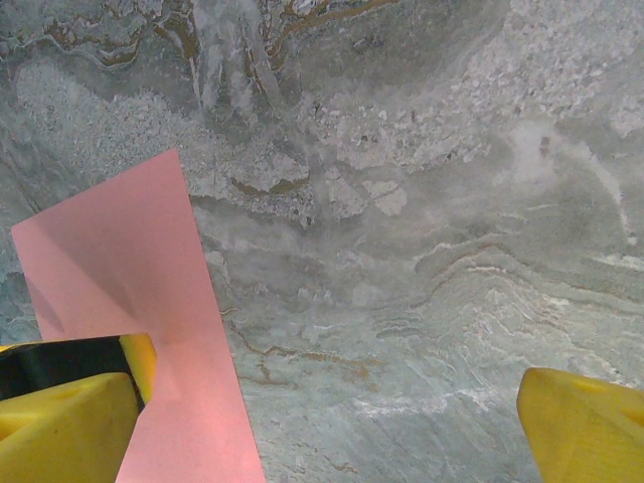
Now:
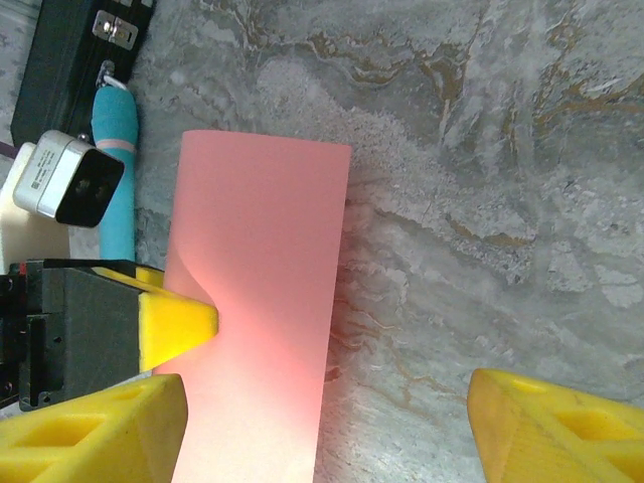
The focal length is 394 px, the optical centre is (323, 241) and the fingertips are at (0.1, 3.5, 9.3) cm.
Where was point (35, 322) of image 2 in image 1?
out of view
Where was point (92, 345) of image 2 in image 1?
out of view
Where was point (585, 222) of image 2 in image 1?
[341, 143]
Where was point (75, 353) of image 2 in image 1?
out of view
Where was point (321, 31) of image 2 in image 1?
[54, 20]
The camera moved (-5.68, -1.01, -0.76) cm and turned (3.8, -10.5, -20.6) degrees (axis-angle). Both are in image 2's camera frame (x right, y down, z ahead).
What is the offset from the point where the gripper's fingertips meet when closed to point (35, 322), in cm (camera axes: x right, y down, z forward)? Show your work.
Match in image 1: out of view, so can't triangulate
Depth by eye ≈ 17.3 cm
Right of the camera ≈ -12.8 cm
Down from the camera ≈ 3.6 cm
From the fingertips = (right, down, depth) − fingertips = (-12.8, 3.6, 17.3) − (0.1, 3.5, 9.3) = (-12.9, 0.1, 8.0) cm
Would closing now pinch that exact spot? no
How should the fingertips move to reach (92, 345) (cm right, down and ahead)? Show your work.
Match in image 1: out of view, so can't triangulate
Depth by eye ≈ 16.8 cm
Right of the camera ≈ -10.0 cm
Down from the camera ≈ 4.5 cm
From the fingertips = (right, down, depth) − fingertips = (-10.0, 4.5, 16.8) − (0.1, 3.5, 9.3) = (-10.1, 1.0, 7.5) cm
Would closing now pinch that exact spot? no
